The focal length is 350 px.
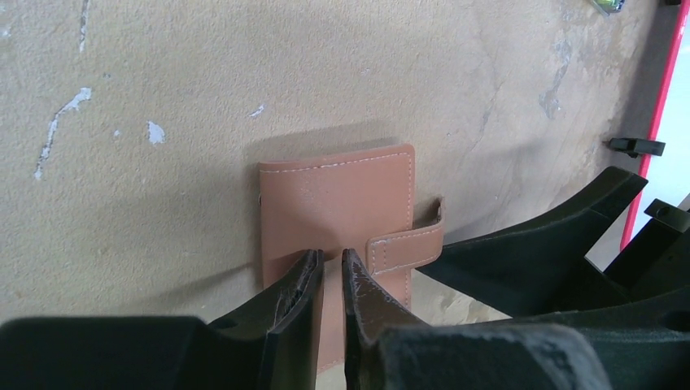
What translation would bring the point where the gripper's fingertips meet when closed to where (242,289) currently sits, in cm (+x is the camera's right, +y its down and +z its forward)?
(-3.9, 1.5, 0.3)

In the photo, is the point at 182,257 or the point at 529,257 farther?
the point at 529,257

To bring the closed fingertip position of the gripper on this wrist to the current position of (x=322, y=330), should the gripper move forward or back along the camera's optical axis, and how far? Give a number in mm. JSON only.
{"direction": "forward", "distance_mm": 21}

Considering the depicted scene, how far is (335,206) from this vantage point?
0.154 m

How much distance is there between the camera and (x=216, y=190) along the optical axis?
13.3 centimetres

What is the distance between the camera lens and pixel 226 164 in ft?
0.436

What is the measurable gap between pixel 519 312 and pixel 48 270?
219 millimetres

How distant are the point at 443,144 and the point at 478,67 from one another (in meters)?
0.051

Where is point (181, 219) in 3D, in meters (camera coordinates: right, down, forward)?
(-0.062, 0.008, 0.128)

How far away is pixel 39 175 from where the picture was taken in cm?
10.1

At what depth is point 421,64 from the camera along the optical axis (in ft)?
0.585

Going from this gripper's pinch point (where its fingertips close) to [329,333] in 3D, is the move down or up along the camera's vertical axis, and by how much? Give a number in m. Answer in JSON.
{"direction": "down", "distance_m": 0.042}

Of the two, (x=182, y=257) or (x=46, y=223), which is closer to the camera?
(x=46, y=223)

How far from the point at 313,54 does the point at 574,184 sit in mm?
305

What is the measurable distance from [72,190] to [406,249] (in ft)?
0.443

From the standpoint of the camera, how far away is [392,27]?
0.530 feet

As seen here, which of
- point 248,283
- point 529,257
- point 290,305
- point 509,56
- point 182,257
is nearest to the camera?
point 290,305

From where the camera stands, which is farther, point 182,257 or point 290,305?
point 182,257

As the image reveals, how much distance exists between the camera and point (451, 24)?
18.3 centimetres

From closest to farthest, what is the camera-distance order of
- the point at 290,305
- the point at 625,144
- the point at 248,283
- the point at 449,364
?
the point at 449,364, the point at 290,305, the point at 248,283, the point at 625,144

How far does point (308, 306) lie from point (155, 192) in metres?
0.069

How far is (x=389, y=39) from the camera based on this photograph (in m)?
0.163

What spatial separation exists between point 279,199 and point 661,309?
0.448 ft

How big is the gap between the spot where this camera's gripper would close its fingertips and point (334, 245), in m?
0.011

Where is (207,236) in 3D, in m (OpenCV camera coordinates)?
(-0.056, 0.015, 0.136)

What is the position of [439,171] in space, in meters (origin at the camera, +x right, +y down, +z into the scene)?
(0.054, -0.016, 0.209)

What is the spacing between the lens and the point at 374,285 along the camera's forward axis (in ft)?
0.327
